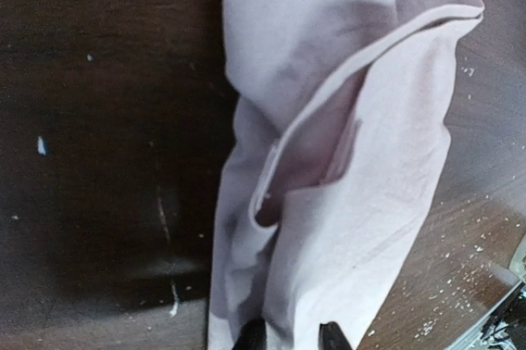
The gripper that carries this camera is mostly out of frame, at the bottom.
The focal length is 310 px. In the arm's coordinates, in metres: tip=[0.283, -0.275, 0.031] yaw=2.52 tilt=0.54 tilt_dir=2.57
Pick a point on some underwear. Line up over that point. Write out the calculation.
Underwear: at (356, 129)
Spot straight below the gripper: (291, 329)
Offset right in the image ≈ 0.027 m
Offset up in the image ≈ 0.062 m
Image right, in the arm's axes = (cos(yaw), sin(yaw)) = (cos(2.52), sin(2.52)) = (-0.813, 0.582)
Image up, in the arm's axes = (-sin(yaw), cos(yaw)) = (-0.582, -0.813)
Move = offset right × image right + offset up × image up = 0.027 × (-0.813, 0.582) + 0.062 × (-0.582, -0.813) = (-0.058, -0.035) m
Target = tip + move = (0.283, -0.275) + (-0.058, -0.035) = (0.225, -0.310) m
Distance to move = √((-0.058)² + (-0.035)²) = 0.068 m
Lined up already (within 0.02 m)? 0.068 ≥ 0.02, so no
